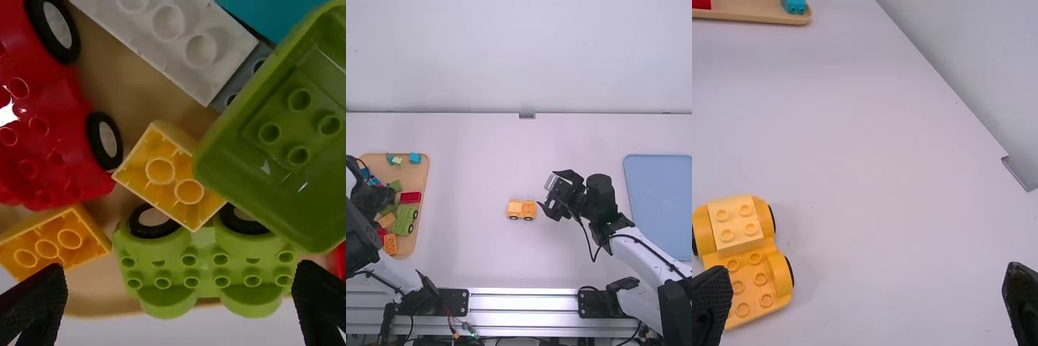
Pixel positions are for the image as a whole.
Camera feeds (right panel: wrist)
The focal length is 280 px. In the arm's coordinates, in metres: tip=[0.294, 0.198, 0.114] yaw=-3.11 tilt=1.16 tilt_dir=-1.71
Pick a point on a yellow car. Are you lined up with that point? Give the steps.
Yellow car: pixel (742, 259)
Where the gripper would land if lowered straight down: (796, 345)
Offset right in the image ≈ -0.051 m
Offset up in the image ≈ 0.051 m
Image right, in the arm's axes = (cos(yaw), sin(yaw)) = (cos(-3.11), sin(-3.11)) = (-1.000, -0.032)
Image up, in the arm's axes = (-sin(yaw), cos(yaw)) = (0.032, -1.000)
Move = offset right * image right + offset up * image up = -0.051 * (-1.000, -0.032) + 0.051 * (0.032, -1.000) = (0.053, -0.049) m
Target = tip + move = (0.294, 0.198) + (0.053, -0.049) = (0.347, 0.149) m
Length of the move = sqrt(0.053^2 + (-0.049)^2) = 0.072 m
Lined up (within 0.02 m)? 0.072 >= 0.02, so no
